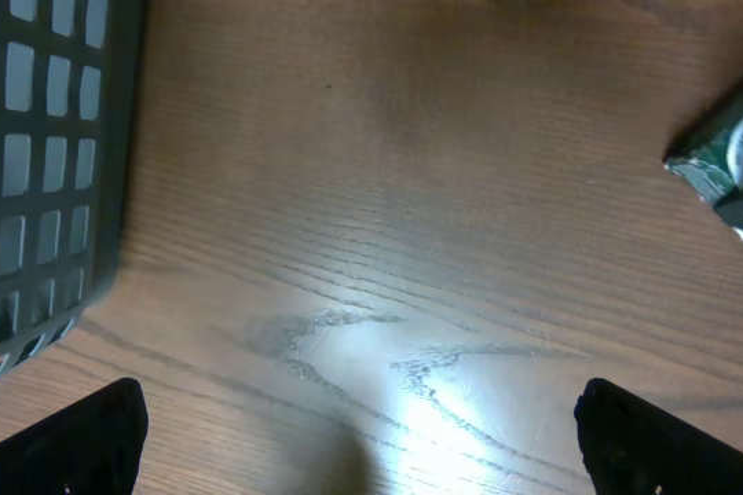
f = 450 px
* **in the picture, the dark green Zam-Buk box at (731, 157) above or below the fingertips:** above
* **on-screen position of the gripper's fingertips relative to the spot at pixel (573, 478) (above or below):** above
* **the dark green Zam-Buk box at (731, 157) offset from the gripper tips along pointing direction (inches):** 5.2
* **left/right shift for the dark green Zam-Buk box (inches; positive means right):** 6.9
